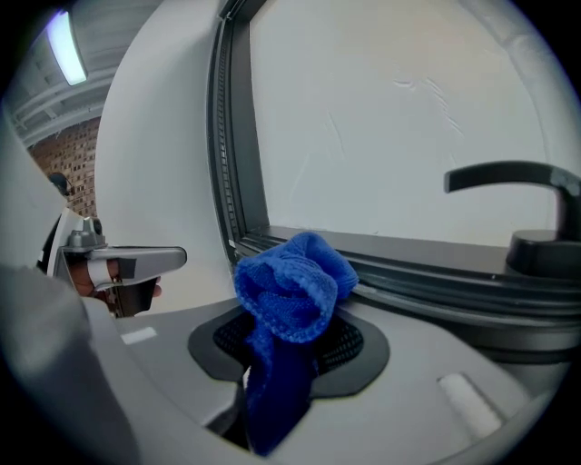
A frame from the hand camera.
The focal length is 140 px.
Need the closer of the single blue cloth at pixel (292, 289) and the spot at pixel (222, 173) to the camera.
the single blue cloth at pixel (292, 289)
Work out how far the single blue cloth at pixel (292, 289) is from the spot at pixel (228, 133). No need to be exact.
about 31 centimeters
Which lies at a shorter distance from the camera: the spot at pixel (228, 133) or the spot at pixel (191, 204)?
the spot at pixel (228, 133)
How much greater is the camera distance to the spot at pixel (267, 171) than to the spot at pixel (350, 180)? No need to be exact.
about 12 centimeters
